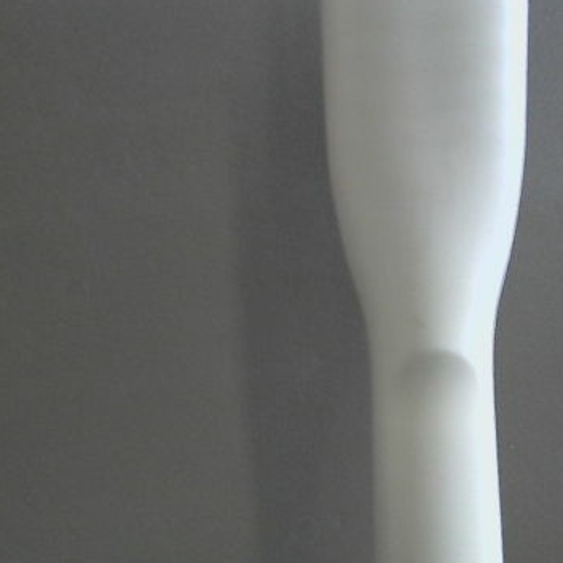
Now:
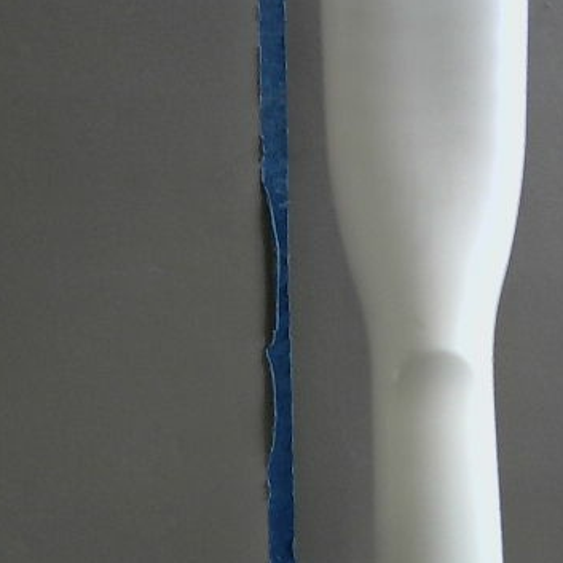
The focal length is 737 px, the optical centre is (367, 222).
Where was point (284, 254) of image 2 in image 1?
hidden
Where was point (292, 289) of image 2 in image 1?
hidden
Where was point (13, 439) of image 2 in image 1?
[192, 526]
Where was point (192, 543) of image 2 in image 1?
out of view
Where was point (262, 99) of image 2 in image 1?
hidden
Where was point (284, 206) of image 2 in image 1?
hidden
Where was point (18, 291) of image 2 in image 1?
[193, 390]
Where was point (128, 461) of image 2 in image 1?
[297, 539]
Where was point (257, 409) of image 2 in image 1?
hidden
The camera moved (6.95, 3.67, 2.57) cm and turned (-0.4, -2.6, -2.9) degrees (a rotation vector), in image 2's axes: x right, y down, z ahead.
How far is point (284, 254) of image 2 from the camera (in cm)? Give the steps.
In image 1: hidden, so can't triangulate
Estimated depth ≈ 27.9 cm
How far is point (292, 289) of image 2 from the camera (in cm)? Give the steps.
In image 1: hidden, so can't triangulate
Estimated depth ≈ 28.1 cm
